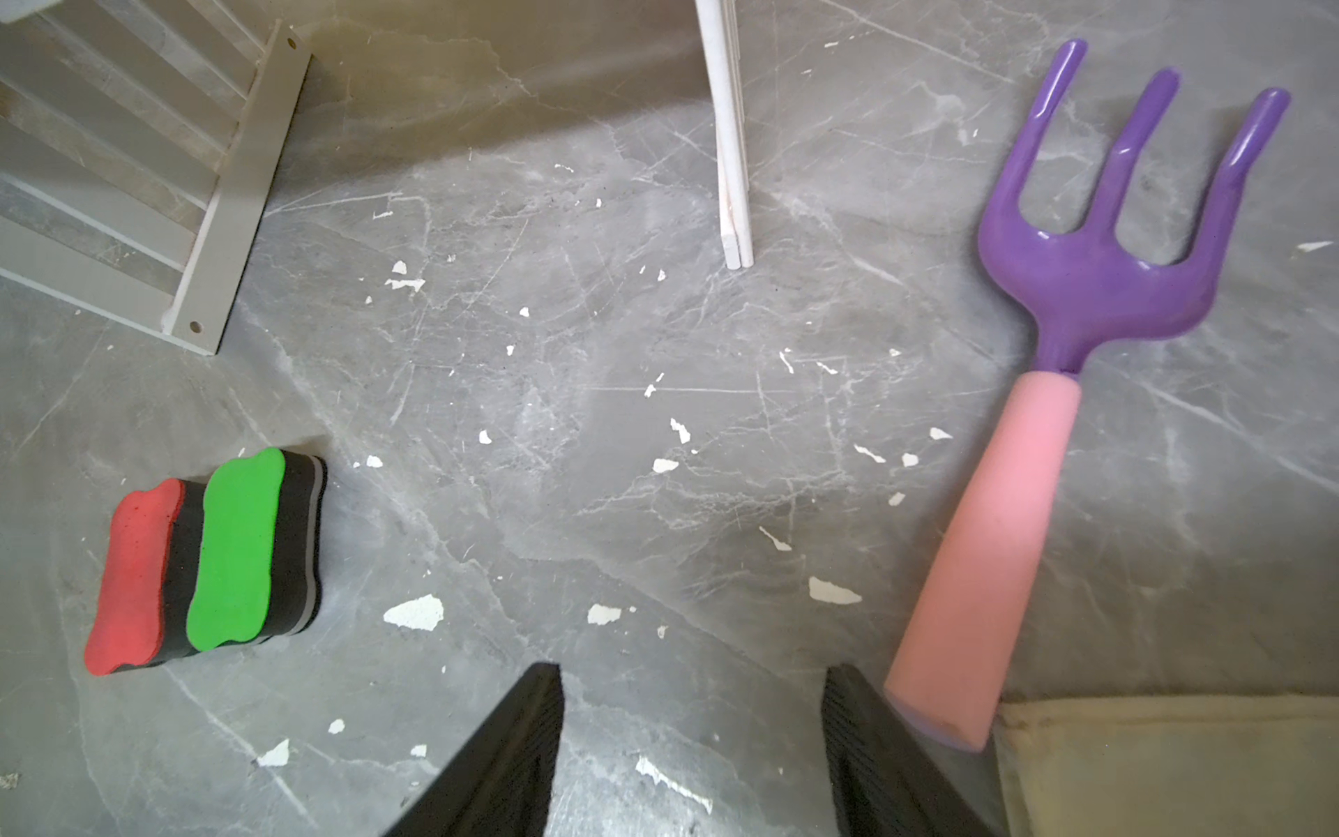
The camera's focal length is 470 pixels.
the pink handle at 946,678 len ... 4.1 in
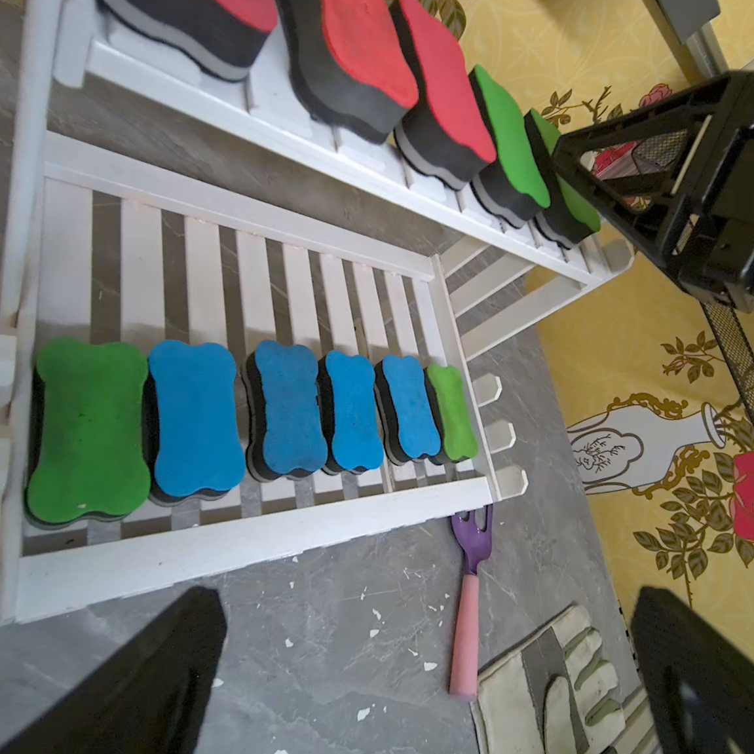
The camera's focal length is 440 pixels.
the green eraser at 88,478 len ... 2.6 in
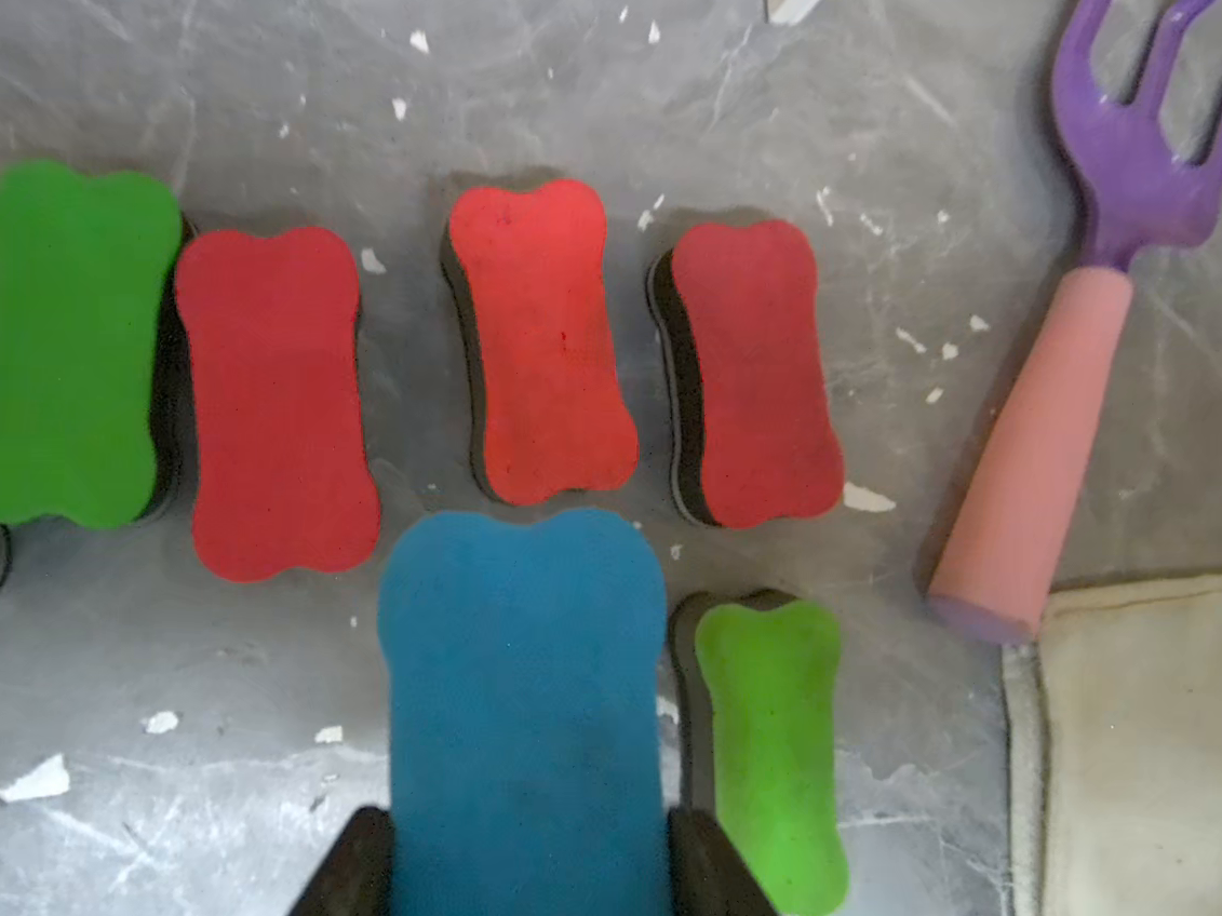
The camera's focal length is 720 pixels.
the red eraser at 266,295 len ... 2.7 in
